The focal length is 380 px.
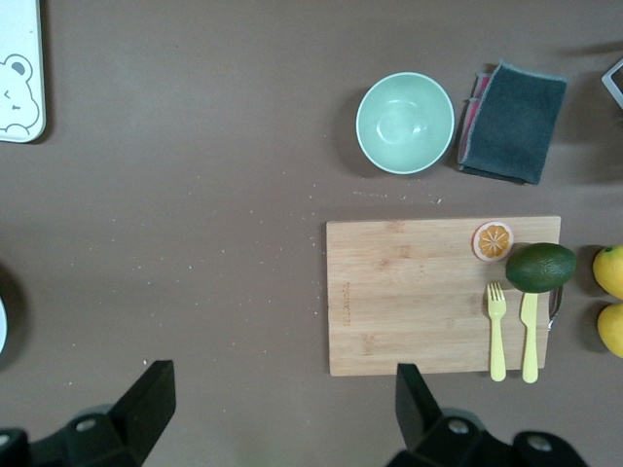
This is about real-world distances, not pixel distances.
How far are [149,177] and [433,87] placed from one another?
0.393 metres

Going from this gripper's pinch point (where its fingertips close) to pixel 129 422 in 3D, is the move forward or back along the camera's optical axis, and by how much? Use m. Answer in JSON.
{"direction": "back", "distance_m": 0.050}

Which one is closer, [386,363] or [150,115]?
[150,115]

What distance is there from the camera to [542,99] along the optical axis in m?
0.490

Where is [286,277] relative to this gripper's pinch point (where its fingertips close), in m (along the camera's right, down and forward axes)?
(-0.029, 0.003, 0.390)

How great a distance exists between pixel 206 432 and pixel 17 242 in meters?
0.409

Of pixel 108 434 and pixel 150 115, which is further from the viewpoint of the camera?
pixel 150 115

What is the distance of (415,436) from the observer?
0.119m

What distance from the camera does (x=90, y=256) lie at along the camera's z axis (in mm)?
547

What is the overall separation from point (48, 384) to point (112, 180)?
35.0cm

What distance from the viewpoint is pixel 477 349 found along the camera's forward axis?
0.564 m

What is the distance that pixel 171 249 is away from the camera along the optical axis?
0.545 m

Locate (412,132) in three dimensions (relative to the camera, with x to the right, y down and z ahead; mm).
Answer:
(130, -136, 499)

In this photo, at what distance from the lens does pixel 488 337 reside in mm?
559

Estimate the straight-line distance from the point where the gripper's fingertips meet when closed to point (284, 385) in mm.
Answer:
465

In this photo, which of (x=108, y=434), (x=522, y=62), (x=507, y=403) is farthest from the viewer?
(x=507, y=403)

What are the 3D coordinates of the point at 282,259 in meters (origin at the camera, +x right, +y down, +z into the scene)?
(-0.045, 0.035, 0.548)

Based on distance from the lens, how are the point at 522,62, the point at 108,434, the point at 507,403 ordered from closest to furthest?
the point at 108,434
the point at 522,62
the point at 507,403

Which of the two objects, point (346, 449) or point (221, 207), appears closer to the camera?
point (221, 207)

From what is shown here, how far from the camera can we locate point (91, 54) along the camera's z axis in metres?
0.491

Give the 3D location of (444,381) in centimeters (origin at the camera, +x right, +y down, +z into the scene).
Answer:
(20.5, 23.1, 59.0)

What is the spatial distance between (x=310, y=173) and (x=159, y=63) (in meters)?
0.246

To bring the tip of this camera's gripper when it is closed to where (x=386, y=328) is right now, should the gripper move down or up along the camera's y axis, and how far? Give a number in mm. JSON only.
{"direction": "down", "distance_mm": 78}

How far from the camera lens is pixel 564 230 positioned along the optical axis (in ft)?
1.771

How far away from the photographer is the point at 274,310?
565mm

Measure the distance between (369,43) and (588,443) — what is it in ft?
2.346

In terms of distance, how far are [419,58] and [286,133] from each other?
0.656 feet
